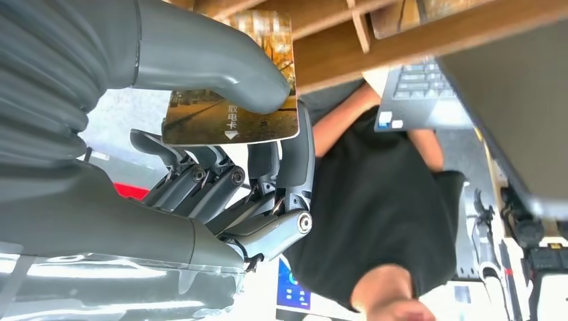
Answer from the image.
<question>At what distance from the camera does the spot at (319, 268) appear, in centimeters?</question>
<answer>~63.9 centimeters.</answer>
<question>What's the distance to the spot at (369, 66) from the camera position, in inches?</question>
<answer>~6.4 inches.</answer>
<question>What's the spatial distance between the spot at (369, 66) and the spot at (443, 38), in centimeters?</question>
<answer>~3.9 centimeters.</answer>
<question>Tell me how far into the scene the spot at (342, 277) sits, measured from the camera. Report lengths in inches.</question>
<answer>~24.2 inches.</answer>
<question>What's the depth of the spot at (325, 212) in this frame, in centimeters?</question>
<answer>~66.7 centimeters.</answer>
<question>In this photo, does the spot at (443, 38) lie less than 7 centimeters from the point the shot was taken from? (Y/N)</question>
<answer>N.</answer>
